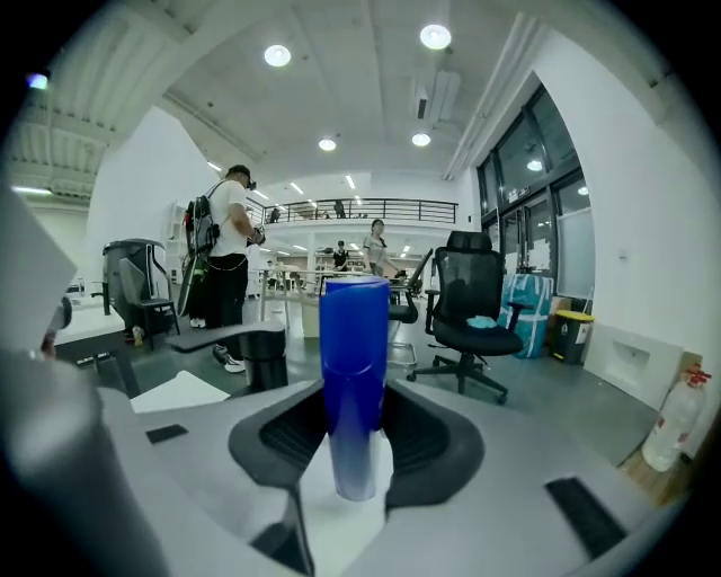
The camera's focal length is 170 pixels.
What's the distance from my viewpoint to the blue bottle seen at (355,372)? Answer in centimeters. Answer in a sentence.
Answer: Looking through the camera, the blue bottle seen at (355,372) is about 7.3 centimeters away.
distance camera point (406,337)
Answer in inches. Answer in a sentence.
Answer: The estimated depth of point (406,337) from the camera is 79.8 inches.
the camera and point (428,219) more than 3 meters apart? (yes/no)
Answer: yes
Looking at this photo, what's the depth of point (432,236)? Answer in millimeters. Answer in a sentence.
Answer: The depth of point (432,236) is 5033 millimeters.
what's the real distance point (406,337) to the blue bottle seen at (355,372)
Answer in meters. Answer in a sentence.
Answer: The vector from point (406,337) to the blue bottle seen at (355,372) has a length of 2.095 meters.
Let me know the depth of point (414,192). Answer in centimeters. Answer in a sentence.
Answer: The distance between the lens and point (414,192) is 516.9 centimeters.
